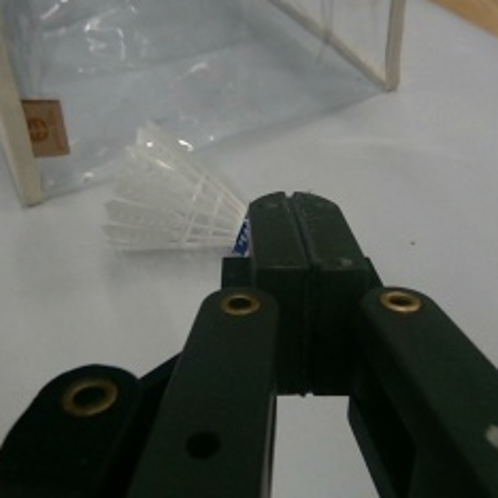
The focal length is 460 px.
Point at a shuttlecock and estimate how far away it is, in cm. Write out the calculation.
Pixel: (171, 207)
Edge pixels: (140, 249), (201, 164)
Span in the image = √((201 − 140)² + (249 − 164)²) = 105 px
Physical span ≈ 5.2 cm
Distance = focal length × physical span ÷ span in the image = 460 × 5.2 ÷ 105 = 22.8 cm
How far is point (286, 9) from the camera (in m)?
0.393
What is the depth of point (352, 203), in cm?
25.3
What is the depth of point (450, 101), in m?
0.311
